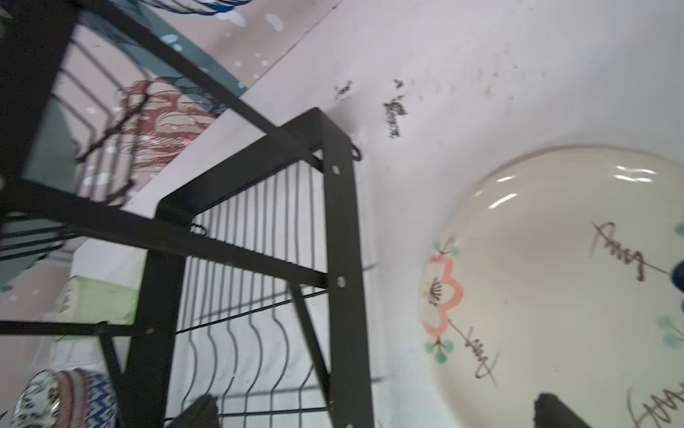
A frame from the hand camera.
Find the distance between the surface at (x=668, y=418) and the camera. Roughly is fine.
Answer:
Roughly 15 centimetres.
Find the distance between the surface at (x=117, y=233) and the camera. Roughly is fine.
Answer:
Roughly 14 centimetres.
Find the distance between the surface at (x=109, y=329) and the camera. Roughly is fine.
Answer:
Roughly 36 centimetres.
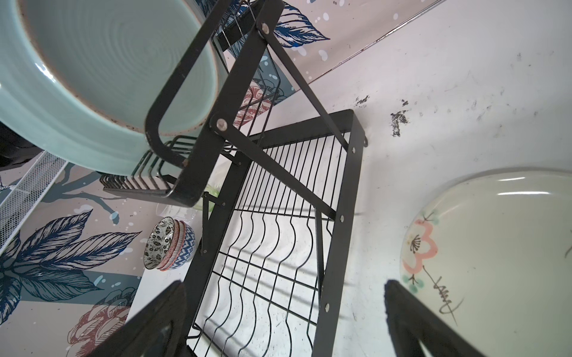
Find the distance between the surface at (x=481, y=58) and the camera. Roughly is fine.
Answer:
Roughly 28 centimetres.
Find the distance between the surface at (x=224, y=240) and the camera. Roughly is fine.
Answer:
Roughly 45 centimetres.
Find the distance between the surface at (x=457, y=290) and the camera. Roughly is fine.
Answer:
Roughly 20 centimetres.
